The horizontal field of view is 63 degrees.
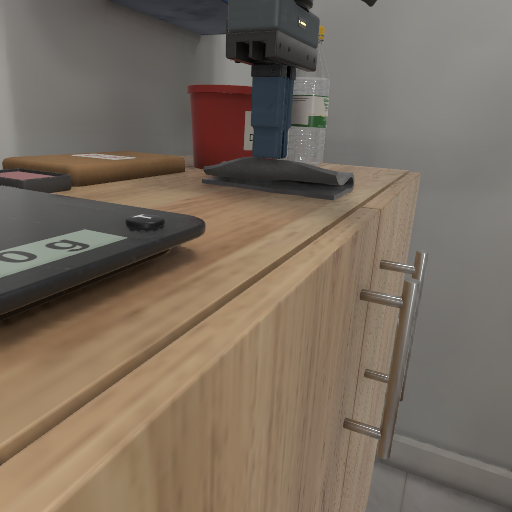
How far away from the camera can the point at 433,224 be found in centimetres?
94.6

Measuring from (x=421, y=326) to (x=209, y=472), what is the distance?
979mm

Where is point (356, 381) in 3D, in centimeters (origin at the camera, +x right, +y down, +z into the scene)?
(10.0, 12.5, 41.8)

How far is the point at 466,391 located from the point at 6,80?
1087mm

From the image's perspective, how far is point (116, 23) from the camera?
2.014 ft

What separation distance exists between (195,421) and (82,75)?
586 mm

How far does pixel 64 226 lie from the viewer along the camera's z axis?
18.7cm

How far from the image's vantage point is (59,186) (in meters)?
0.366

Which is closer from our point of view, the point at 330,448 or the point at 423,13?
the point at 330,448

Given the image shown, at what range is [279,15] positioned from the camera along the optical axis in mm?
340

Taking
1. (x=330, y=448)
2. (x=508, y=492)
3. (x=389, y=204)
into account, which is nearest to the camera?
(x=330, y=448)

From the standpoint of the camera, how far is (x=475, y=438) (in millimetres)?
1029

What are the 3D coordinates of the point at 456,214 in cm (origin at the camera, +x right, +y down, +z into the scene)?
(43.9, -9.1, 92.0)

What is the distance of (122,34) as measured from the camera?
0.627 meters

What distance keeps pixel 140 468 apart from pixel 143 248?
86mm

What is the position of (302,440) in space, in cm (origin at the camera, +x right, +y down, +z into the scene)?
(2.7, 10.8, 24.6)

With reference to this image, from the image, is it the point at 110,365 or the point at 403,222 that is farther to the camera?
the point at 403,222

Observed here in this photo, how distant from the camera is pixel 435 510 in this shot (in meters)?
1.009

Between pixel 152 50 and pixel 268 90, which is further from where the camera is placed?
pixel 152 50

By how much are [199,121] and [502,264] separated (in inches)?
28.43

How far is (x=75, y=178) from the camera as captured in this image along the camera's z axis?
1.302ft

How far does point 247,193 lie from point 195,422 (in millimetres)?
309

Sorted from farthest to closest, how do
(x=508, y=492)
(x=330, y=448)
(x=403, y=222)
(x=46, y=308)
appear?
(x=508, y=492)
(x=403, y=222)
(x=330, y=448)
(x=46, y=308)
